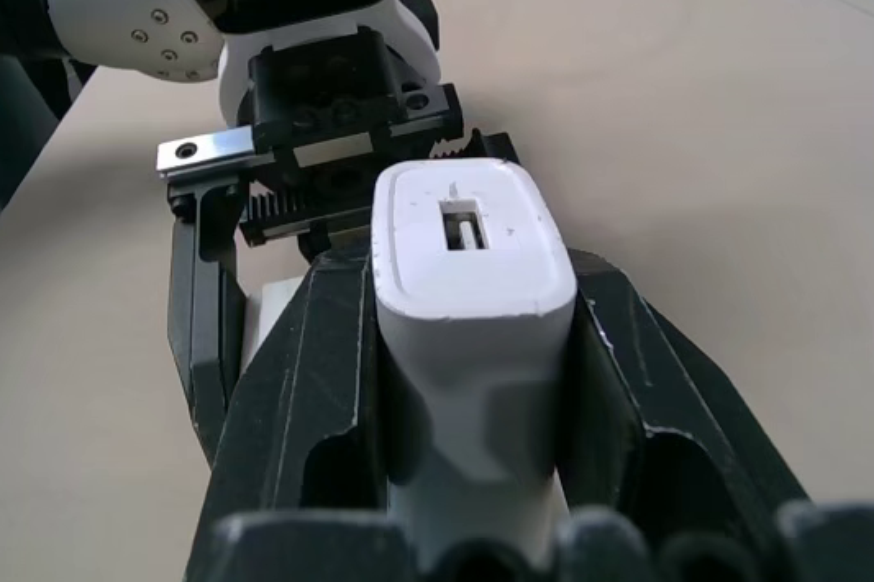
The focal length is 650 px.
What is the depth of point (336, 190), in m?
0.157
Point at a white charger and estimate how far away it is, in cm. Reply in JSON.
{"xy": [473, 274], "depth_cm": 7.0}
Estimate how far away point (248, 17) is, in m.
0.138
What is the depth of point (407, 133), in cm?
14.9
